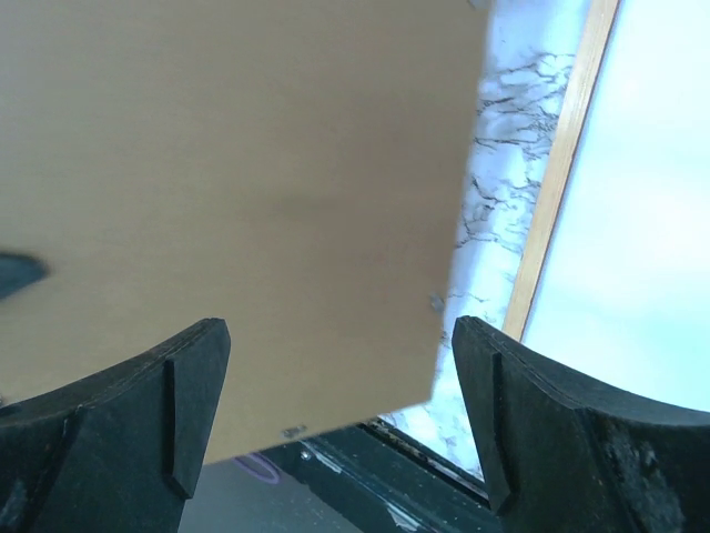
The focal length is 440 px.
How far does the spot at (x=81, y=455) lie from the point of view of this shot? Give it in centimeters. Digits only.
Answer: 7
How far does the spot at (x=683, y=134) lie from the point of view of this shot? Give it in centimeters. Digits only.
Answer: 25
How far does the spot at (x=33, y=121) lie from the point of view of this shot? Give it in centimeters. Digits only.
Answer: 19
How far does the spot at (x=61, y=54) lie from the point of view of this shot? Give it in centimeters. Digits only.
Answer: 18
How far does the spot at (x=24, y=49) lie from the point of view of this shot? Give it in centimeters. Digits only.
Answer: 18
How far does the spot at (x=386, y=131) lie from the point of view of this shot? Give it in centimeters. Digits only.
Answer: 26
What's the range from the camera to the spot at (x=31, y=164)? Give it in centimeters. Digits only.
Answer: 19
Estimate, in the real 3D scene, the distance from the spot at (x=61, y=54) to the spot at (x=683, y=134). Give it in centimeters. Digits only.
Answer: 32
